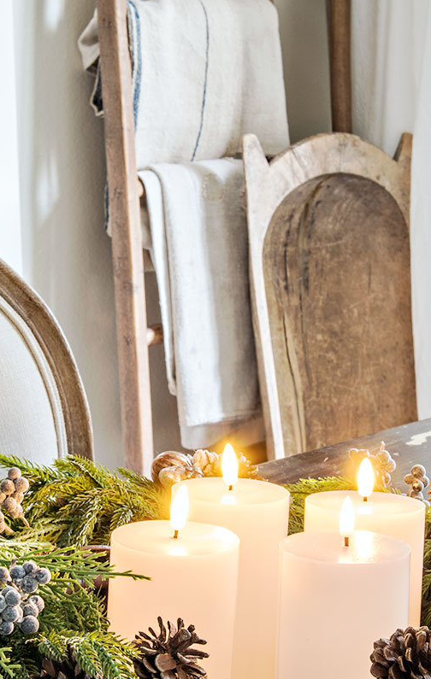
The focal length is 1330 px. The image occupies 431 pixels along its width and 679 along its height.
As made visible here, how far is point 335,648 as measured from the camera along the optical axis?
559 millimetres

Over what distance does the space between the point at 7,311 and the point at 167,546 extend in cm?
69

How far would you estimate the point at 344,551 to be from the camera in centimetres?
56

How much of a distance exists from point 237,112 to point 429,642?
2072 millimetres

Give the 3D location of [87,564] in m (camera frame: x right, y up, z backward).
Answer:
(-0.06, -0.10, -0.61)

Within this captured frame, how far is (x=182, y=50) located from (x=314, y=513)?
180cm

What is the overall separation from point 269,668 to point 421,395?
6.53 feet

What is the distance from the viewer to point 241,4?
8.21 feet

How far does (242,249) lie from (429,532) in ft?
5.82

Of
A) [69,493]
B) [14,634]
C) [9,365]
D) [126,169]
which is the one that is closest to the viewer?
[14,634]

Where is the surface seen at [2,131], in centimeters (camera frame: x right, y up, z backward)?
(-34, 33, -219)

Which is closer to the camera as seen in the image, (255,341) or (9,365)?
(9,365)

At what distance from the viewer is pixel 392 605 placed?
56cm

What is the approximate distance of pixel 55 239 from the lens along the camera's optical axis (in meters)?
2.35

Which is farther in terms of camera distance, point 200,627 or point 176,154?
point 176,154

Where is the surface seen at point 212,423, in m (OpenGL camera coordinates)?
(-0.01, -0.16, -2.47)

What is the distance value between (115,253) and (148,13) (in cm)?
40

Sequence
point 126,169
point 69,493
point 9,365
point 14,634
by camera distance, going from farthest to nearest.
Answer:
point 126,169
point 9,365
point 69,493
point 14,634

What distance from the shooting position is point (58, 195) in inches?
92.1

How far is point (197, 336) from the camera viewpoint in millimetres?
2401

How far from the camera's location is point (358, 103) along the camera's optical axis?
108 inches

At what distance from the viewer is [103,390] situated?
8.13 feet
